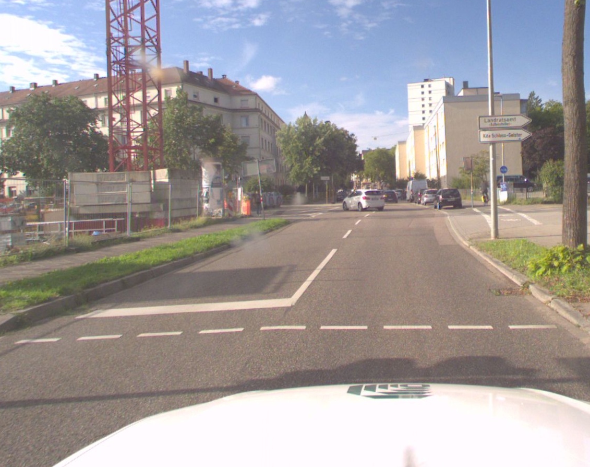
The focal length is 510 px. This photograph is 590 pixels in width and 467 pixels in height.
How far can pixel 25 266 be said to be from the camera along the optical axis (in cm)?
1299

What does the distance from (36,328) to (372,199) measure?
95.2 feet

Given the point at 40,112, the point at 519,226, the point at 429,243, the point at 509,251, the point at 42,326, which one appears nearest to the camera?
the point at 42,326

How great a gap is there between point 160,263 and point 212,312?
5132mm

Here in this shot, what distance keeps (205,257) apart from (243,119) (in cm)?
6532

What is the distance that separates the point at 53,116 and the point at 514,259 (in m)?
41.8

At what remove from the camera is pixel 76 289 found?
29.3 ft

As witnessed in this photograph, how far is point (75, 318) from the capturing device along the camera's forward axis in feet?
25.3

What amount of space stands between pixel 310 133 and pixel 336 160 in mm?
4898

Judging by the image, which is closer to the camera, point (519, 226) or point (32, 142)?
point (519, 226)

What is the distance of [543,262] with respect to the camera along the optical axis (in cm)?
727

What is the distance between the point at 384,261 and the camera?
10.7 meters

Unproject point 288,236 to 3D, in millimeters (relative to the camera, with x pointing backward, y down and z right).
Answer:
(-18918, 76, -87)

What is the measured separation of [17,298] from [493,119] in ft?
36.2

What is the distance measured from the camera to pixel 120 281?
1010cm

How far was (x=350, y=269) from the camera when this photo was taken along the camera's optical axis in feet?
32.6

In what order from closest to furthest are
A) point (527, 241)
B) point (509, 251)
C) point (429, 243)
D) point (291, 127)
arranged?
point (509, 251)
point (527, 241)
point (429, 243)
point (291, 127)

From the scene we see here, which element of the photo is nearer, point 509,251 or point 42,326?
point 42,326

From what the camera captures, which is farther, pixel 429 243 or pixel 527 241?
pixel 429 243

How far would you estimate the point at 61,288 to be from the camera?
28.7 feet

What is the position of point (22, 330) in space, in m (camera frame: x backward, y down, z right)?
(-7.32, 1.19, -3.38)

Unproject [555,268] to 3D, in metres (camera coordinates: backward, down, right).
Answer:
(-7.19, 0.54, 3.96)

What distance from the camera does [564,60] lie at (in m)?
6.87
